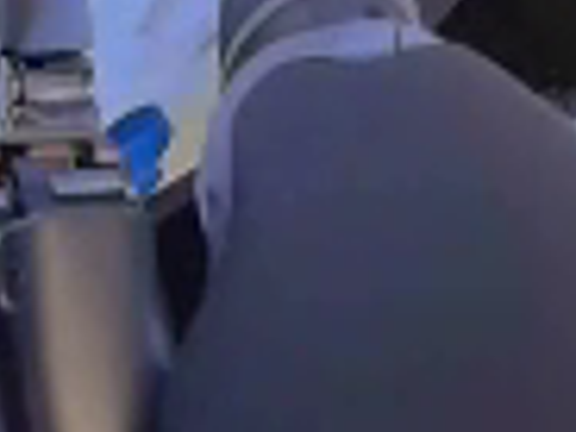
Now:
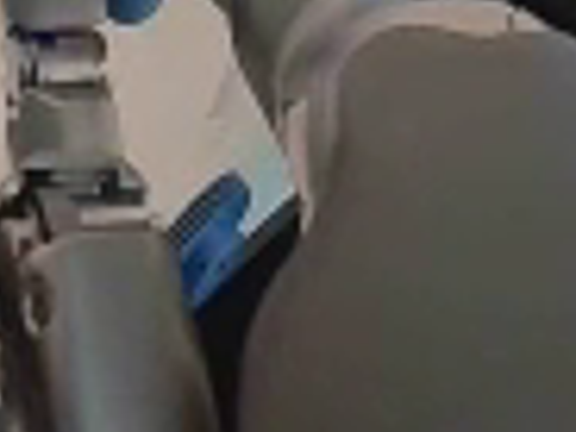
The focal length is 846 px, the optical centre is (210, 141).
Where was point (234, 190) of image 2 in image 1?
[157, 122]
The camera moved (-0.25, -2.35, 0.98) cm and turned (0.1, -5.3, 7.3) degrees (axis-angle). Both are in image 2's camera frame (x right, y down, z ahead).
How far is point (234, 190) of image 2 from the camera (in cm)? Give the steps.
In image 1: (157, 122)
Lens distortion: too large to triangulate
Depth ≈ 35.9 cm
